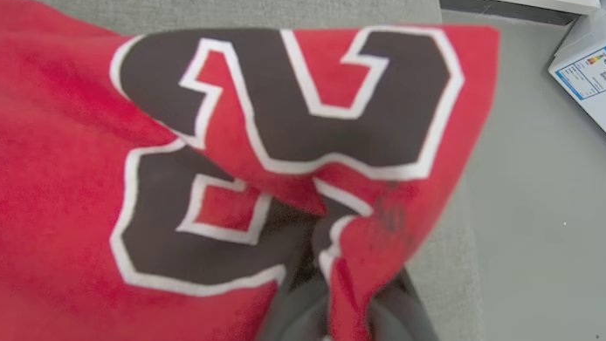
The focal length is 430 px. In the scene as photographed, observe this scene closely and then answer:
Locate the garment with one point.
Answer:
(3, 198)

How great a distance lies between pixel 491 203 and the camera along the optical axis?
0.61 m

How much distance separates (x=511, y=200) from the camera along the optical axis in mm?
625

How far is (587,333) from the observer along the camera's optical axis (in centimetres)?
61.1

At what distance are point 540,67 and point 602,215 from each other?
27.0cm

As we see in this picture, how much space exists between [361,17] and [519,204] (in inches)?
20.76

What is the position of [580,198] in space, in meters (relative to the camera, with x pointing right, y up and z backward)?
(0.458, -0.044, -0.665)

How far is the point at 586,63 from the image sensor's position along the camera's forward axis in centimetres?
63.6

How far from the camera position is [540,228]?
63.1cm

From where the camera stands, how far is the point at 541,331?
0.59 meters

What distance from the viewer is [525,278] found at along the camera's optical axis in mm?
603

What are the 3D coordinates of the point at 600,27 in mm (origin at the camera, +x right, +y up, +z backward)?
(451, 219, -620)

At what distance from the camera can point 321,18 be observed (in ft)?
0.68
